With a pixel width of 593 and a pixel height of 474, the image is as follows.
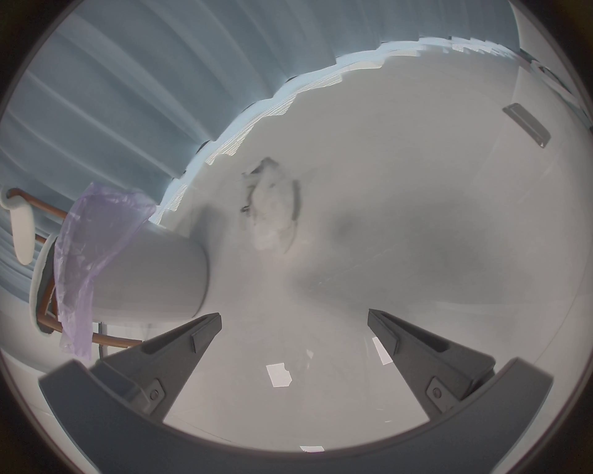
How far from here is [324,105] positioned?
0.284 metres

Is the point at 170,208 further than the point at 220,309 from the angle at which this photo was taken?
Yes

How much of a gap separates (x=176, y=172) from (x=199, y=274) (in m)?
0.431

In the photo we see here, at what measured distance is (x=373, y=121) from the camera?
215mm

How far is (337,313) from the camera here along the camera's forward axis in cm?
16.2

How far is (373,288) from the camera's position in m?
0.152

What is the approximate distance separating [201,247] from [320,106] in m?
0.410

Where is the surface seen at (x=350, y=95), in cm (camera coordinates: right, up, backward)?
(11.7, 30.3, -25.9)

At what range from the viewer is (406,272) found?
14.2cm

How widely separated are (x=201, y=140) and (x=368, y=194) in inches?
23.69

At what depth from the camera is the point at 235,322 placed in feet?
0.722

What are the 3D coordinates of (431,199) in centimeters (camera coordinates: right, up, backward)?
(15.7, 4.3, -14.7)

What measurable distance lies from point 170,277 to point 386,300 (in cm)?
29.5

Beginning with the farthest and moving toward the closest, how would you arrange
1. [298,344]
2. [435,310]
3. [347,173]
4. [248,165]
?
[248,165] → [347,173] → [298,344] → [435,310]

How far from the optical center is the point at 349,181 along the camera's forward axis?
0.204m

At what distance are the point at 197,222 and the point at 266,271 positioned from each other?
27.0cm

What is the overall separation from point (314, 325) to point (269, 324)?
0.064m

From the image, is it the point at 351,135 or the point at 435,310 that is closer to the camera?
the point at 435,310

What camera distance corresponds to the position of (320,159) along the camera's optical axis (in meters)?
0.241

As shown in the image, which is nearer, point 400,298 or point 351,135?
point 400,298

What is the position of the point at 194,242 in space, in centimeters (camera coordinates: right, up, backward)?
(-21.5, -1.1, -30.4)

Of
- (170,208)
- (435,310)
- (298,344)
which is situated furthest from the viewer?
(170,208)

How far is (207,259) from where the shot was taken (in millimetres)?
297
